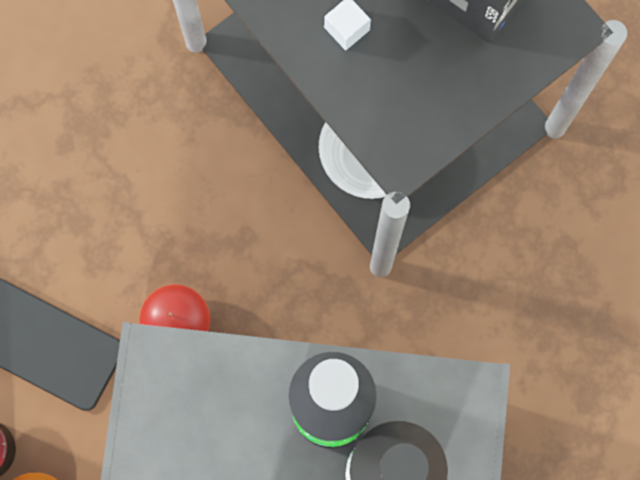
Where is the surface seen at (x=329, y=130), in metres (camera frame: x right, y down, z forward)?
(0.009, -0.110, 1.355)

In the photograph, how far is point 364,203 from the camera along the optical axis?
1.367m

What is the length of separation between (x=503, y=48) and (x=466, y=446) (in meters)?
0.323

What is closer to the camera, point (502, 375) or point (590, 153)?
point (502, 375)

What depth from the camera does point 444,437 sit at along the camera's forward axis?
105.3 centimetres

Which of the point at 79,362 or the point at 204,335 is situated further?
the point at 79,362

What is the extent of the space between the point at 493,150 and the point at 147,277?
373 mm

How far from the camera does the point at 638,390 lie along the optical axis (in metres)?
1.337

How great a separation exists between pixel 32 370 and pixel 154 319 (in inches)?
5.61

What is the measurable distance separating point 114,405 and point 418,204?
1.430ft

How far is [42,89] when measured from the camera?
1.397 metres

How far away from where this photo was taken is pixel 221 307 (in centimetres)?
135.3

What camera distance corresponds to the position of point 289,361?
3.493 feet

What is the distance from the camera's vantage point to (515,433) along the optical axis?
1.329m

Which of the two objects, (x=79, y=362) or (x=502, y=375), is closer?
(x=502, y=375)

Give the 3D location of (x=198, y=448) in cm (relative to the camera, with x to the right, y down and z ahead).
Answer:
(-9.4, 16.2, 105.2)

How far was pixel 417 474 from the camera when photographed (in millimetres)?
841

